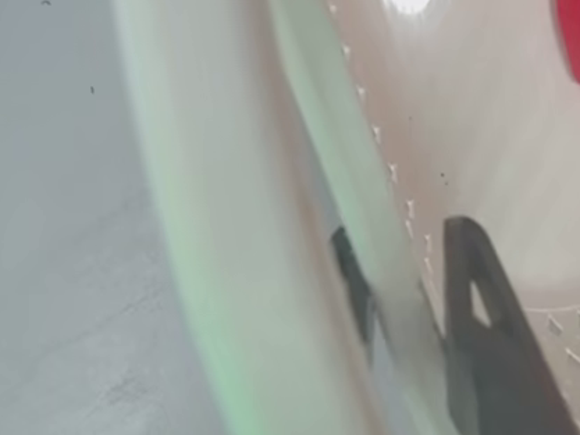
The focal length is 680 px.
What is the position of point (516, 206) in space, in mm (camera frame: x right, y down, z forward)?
(86, -4, 251)

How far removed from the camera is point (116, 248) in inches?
10.12

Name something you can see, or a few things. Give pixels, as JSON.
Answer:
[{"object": "white handle", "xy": [195, 134]}]

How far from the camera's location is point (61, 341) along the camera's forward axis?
26.7 cm

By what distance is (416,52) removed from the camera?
0.24 m

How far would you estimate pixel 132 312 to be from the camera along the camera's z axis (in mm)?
262

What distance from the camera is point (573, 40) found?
227mm

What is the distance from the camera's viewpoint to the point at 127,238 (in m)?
0.26

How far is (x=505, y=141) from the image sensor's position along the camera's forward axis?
24.6cm

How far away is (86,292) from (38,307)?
0.059 feet

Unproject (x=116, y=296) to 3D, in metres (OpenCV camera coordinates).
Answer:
(-0.060, 0.028, 0.262)

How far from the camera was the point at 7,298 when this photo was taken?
26.4 centimetres
